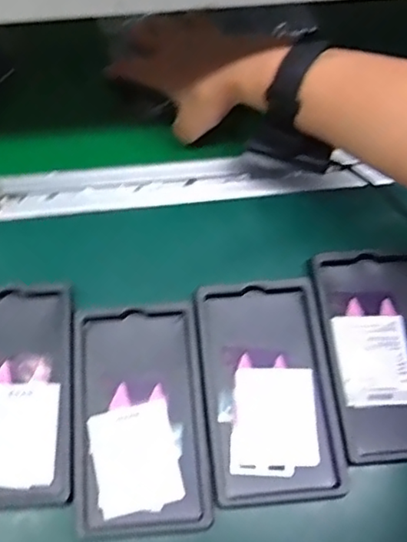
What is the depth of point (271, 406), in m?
0.440
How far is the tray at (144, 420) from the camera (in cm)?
44.2
